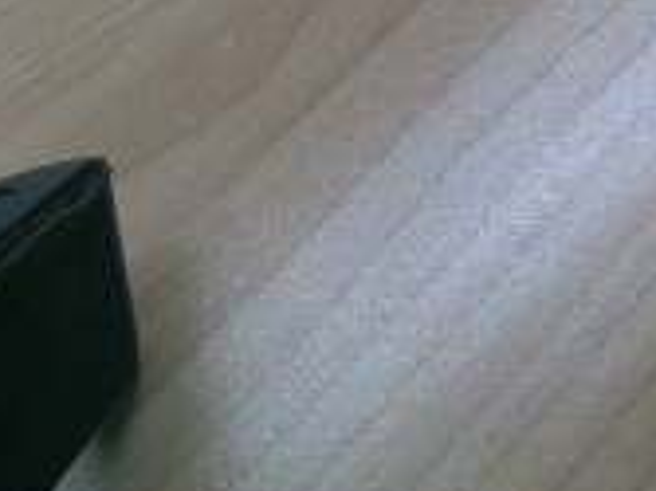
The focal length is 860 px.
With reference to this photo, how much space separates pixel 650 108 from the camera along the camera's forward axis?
10.2cm

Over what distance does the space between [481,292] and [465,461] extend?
0.063 feet

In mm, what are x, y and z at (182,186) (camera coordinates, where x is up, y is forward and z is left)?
(7, 110, 17)

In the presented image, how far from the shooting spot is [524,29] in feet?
0.358

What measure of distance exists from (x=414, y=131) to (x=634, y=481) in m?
0.049

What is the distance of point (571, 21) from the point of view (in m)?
0.108

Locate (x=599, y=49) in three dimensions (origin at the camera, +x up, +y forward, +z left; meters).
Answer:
(0.026, 0.106, -0.035)

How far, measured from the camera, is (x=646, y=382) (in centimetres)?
9.1

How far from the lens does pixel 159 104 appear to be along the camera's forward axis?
114 millimetres

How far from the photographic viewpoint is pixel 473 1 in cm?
11.2

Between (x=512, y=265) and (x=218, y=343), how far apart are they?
3.5 centimetres

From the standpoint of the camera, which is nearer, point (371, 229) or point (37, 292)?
point (37, 292)

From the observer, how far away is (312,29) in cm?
11.4

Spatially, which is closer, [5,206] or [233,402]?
[5,206]

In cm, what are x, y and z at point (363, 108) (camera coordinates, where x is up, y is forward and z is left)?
(1.7, 10.9, -0.5)

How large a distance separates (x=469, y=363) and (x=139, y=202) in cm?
4.5

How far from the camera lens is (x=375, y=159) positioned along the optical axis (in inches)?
4.19

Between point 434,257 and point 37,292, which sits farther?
point 434,257

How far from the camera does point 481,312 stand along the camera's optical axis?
3.84 inches
